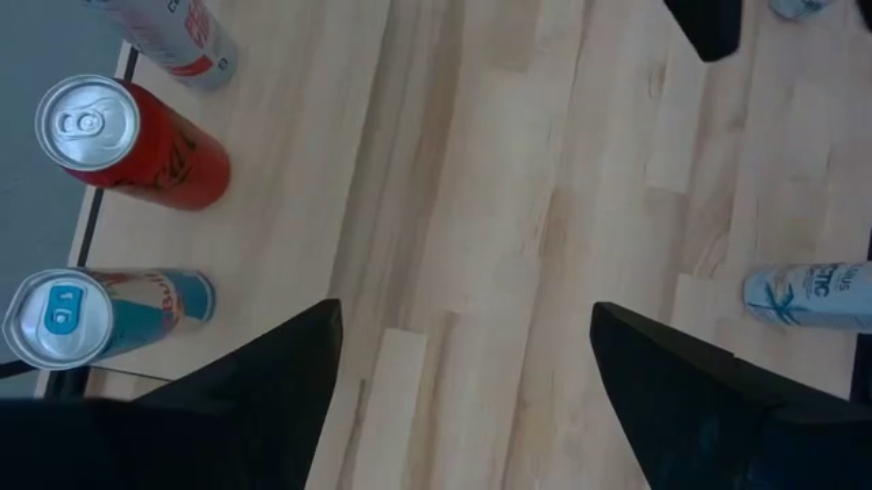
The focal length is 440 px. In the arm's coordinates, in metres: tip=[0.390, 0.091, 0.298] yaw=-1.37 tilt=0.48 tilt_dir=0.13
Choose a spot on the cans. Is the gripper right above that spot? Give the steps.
Cans: pixel (113, 142)
Going straight down, the gripper lands at: (438, 312)
Gap right in the image ≈ -0.186 m
Gap up in the image ≈ 0.096 m
Image right, in the arm's axes = (cos(yaw), sin(yaw)) = (cos(-1.37), sin(-1.37)) = (0.199, -0.980)
Image up, in the arm's axes = (-sin(yaw), cos(yaw)) = (0.980, 0.199)
Move = gap right × image right + gap up × image up = -0.186 × (0.199, -0.980) + 0.096 × (0.980, 0.199) = (0.057, 0.201) m
Goal = tip + move = (0.390, 0.091) + (0.057, 0.201) = (0.447, 0.292) m
Length of the move = √(0.057² + 0.201²) = 0.209 m
Lined up (within 0.02 m)? 0.209 ≥ 0.02, so no
